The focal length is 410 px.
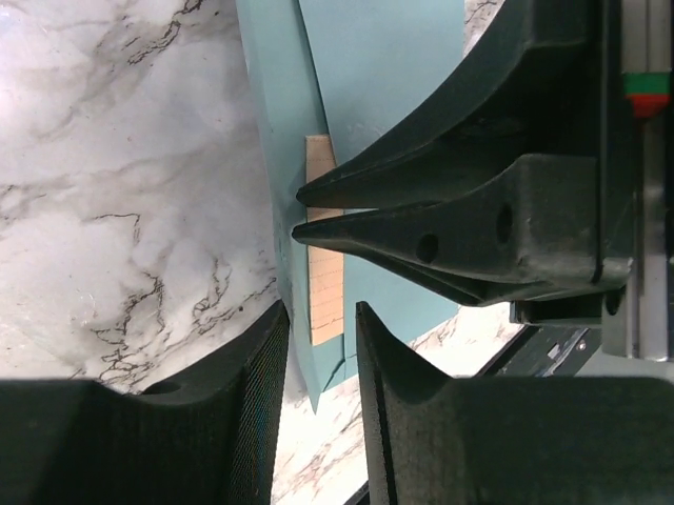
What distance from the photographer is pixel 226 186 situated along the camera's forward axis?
16.4cm

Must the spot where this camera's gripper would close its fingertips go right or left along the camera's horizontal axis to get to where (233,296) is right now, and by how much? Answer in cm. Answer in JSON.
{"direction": "left", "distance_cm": 4.1}

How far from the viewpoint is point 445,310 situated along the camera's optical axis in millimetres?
276

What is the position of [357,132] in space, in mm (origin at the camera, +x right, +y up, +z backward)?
(8, 57, -188)

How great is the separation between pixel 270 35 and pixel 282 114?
0.094ft

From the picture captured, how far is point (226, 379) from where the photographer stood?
0.260ft

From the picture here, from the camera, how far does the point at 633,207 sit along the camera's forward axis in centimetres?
6.7

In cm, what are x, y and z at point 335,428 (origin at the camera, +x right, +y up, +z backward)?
(-0.3, -10.6, -25.5)

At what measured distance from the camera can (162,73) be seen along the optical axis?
0.138m

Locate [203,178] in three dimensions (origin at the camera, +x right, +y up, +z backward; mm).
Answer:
(-52, 30, -158)

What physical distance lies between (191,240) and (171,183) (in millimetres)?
24

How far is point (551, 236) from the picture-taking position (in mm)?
67

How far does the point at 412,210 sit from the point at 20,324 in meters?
0.137

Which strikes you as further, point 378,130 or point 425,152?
point 378,130

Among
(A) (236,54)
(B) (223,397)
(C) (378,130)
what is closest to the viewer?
(B) (223,397)

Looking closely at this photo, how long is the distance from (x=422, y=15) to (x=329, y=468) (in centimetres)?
26.4

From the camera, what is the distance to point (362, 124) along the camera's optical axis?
0.189m

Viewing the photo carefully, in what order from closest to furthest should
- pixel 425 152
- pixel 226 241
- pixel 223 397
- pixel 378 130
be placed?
pixel 223 397, pixel 425 152, pixel 226 241, pixel 378 130

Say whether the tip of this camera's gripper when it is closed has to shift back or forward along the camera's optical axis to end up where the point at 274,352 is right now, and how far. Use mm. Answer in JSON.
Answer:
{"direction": "back", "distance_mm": 36}

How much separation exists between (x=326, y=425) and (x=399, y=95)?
19.1 centimetres

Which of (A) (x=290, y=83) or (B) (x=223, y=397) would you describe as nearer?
(B) (x=223, y=397)

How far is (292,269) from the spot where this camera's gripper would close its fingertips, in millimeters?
49

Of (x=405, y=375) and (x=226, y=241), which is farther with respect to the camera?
(x=226, y=241)

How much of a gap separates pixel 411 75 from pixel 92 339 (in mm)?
178

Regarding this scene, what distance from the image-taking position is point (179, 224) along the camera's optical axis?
159 mm

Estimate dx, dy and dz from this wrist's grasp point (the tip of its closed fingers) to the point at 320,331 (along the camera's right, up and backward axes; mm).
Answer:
(-4, -20, -68)

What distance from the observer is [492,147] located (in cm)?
11.1
